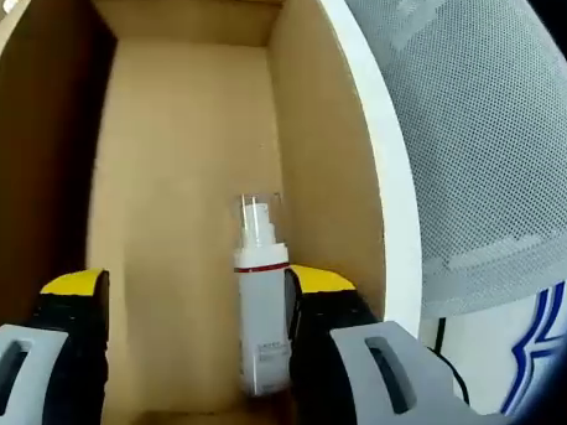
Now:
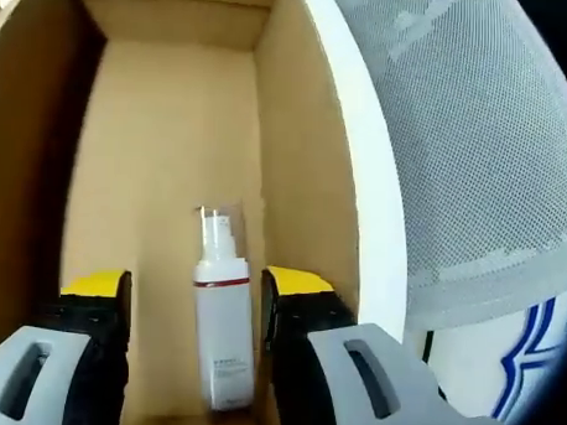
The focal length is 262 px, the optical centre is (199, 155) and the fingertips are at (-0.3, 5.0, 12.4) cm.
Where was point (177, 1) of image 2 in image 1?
out of view
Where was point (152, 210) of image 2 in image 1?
[177, 205]
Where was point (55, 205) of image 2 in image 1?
[78, 204]
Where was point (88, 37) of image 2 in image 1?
[99, 38]
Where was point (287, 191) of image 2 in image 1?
[309, 185]
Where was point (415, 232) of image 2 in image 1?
[427, 220]
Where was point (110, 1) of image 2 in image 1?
[120, 1]
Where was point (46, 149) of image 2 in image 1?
[64, 149]
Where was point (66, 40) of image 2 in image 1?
[76, 41]
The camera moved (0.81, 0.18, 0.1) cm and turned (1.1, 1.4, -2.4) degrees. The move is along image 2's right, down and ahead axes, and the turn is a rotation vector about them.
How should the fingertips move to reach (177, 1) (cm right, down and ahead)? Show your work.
Same point in image 1: out of view, so can't triangulate
Depth by eye ≈ 16.1 cm
Right of the camera ≈ -1.5 cm
Down from the camera ≈ -10.8 cm
Offset = (right, down, depth) − fingertips = (-1.5, -10.8, 16.1) − (-0.3, 5.0, 12.4) = (-1.2, -15.8, 3.7) cm
If I closed now, would that point be between the fingertips? no
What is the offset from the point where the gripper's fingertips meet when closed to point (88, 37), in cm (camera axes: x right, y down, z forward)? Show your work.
Same point in image 1: (99, 38)
Lens distortion: too large to triangulate
Depth by eye ≈ 18.1 cm
Right of the camera ≈ -8.9 cm
Down from the camera ≈ -9.4 cm
Offset = (right, down, depth) − fingertips = (-8.9, -9.4, 18.1) − (-0.3, 5.0, 12.4) = (-8.6, -14.4, 5.7) cm
If I closed now, would that point be between the fingertips? no
